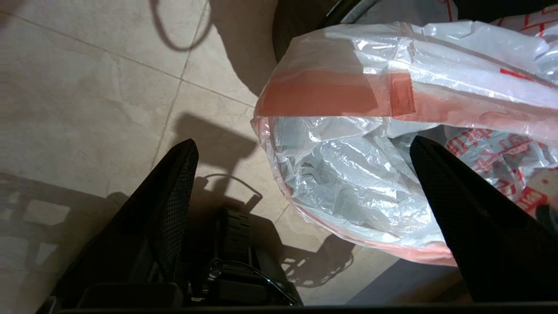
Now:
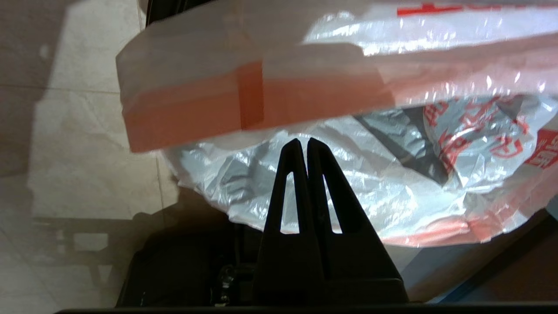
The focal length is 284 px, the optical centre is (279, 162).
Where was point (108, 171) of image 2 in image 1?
[105, 141]
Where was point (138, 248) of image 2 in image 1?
[97, 232]
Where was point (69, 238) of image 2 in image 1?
[23, 204]
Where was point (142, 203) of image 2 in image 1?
[125, 183]
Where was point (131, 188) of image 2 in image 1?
[121, 165]
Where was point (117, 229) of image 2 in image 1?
[84, 205]
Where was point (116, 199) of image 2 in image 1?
[99, 172]
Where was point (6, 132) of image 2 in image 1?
[14, 71]
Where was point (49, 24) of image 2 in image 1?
out of view
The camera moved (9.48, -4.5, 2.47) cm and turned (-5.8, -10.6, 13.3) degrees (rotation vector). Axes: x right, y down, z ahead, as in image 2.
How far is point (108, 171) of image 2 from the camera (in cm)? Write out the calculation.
Match in image 1: (105, 141)
Lens distortion: small
Without the rotation = (105, 141) rotated by (5.8, 10.6, -13.3) degrees = (166, 147)
Disparity in x = 166 - 108 = 58 px
Pixels from centre = 166 - 279 = -113 px
Depth = (focal length * move right - pixels from centre * move ahead) / disparity = (284 * 9.48 - (-113) * 2.47) / 58 = (2692.32 - (-279.11)) / 58 = 2971.43 / 58 = 51.2 cm
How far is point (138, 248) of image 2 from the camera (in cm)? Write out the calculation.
Match in image 1: (97, 232)
Lens distortion: small
Without the rotation = (97, 232) rotated by (5.8, 10.6, -13.3) degrees = (182, 227)
Disparity in x = 182 - 138 = 44 px
Pixels from centre = 182 - 279 = -97 px
Depth = (focal length * move right - pixels from centre * move ahead) / disparity = (284 * 9.48 - (-97) * 2.47) / 44 = (2692.32 - (-239.59)) / 44 = 2931.91 / 44 = 66.6 cm
